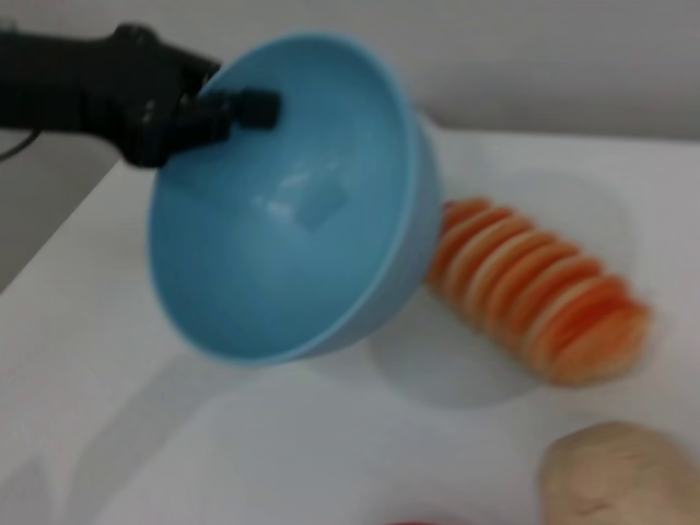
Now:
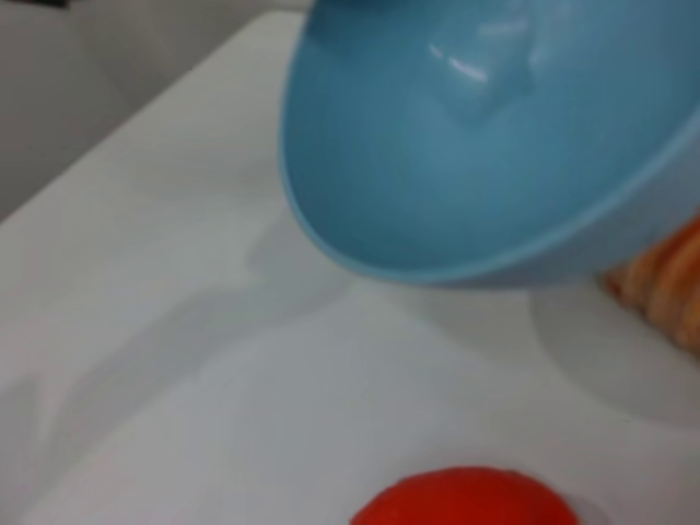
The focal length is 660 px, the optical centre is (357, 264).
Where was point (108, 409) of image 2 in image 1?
[90, 487]
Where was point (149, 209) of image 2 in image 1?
[100, 303]
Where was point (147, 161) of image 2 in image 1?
[92, 258]
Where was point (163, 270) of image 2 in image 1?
[120, 357]
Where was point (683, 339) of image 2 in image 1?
[509, 354]
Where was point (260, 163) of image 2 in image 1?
hidden
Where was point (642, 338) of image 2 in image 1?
[489, 356]
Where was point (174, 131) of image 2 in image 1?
[112, 226]
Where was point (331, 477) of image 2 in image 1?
[276, 508]
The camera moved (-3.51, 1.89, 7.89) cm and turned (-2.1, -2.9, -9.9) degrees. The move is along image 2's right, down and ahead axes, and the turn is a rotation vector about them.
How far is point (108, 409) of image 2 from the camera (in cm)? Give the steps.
Same point in image 1: (90, 487)
Lens distortion: small
Without the rotation = (90, 487) rotated by (2.1, 2.9, 9.9) degrees = (99, 412)
Disparity in x = 99 - 108 = -9 px, too small to triangulate
Depth by eye ≈ 37.6 cm
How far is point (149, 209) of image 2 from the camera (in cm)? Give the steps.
Same point in image 1: (100, 303)
Lens distortion: small
Without the rotation = (100, 303) rotated by (2.1, 2.9, 9.9) degrees = (137, 237)
Disparity in y = 237 - 209 = 28 px
Pixels from centre = 237 - 264 = -27 px
Depth = (focal length * move down - pixels from centre * move ahead) / disparity = (660 * 1.89 - (-27) * 7.89) / 28 = (1247.4 - (-213.03)) / 28 = 1460.43 / 28 = 52.2 cm
